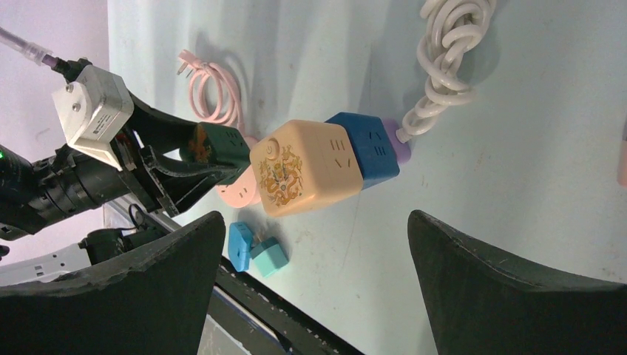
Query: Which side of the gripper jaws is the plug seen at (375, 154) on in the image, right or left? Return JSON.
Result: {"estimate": "right"}
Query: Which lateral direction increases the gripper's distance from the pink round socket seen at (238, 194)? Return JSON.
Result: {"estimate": "right"}
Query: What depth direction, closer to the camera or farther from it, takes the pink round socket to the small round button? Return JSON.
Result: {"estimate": "closer"}
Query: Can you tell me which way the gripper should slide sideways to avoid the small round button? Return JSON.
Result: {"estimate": "right"}
